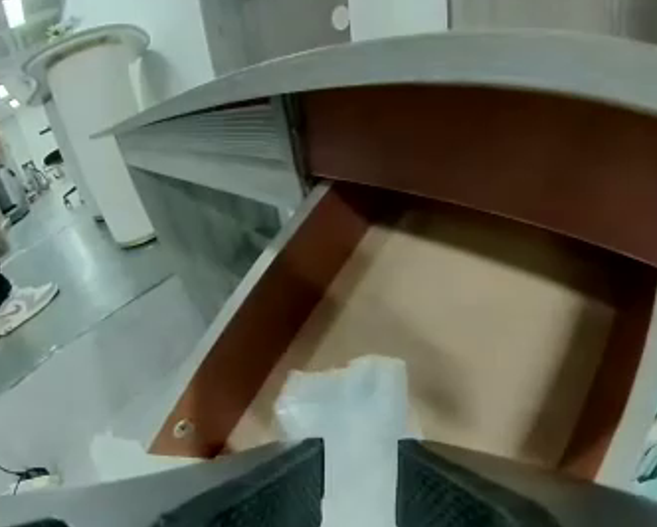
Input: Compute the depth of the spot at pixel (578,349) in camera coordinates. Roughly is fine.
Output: Approximately 0.13 metres.
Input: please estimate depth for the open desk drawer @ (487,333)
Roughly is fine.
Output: Its depth is about 0.15 metres.
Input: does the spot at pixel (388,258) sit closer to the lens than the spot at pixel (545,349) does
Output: Nope.
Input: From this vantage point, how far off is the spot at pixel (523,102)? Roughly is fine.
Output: About 0.08 metres from the camera.
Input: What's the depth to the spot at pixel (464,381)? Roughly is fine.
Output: Approximately 0.15 metres.
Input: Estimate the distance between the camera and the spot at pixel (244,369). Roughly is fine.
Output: It's about 0.18 metres away.
